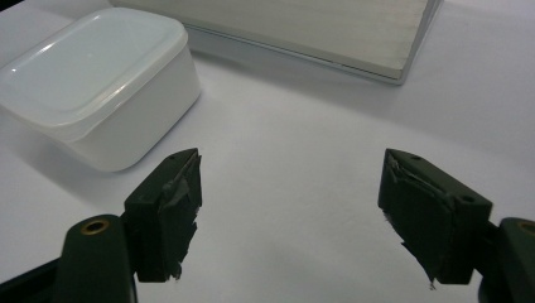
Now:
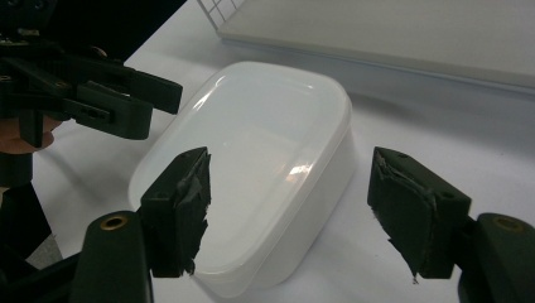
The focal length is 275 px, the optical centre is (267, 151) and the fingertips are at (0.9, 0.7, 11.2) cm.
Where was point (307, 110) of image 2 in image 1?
[155, 36]
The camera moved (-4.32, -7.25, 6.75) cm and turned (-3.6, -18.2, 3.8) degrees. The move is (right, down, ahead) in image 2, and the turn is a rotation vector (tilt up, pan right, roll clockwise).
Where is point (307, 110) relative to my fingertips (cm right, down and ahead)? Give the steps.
In image 1: (155, 36)
Lens distortion: small
Corrected for the turn = (155, 36) rotated by (3.6, 18.2, -3.8) degrees = (239, 29)
Parallax in y = 29 − 110 = -81 px
Pixels from centre = 29 − 151 = -122 px
Depth = (focal length × move down − pixels from centre × move ahead) / parallax = (275 × (-7.25) − (-122) × 6.75) / (-81) = (-1993.75 − (-823.5)) / (-81) = -1170.25 / (-81) = 14.4 cm
Right of the camera = (x − centre x) × depth / focal length = (307 − 267) × 14.4 / 275 = 2.1 cm
Down from the camera = (y − centre y) × depth / focal length = (110 − 151) × 14.4 / 275 = -2.1 cm
Offset = (right, down, depth) − fingertips = (2.1, -2.1, 14.4) − (0.9, 0.7, 11.2) = (1.2, -2.8, 3.2) cm
Would closing now pinch that exact spot? no
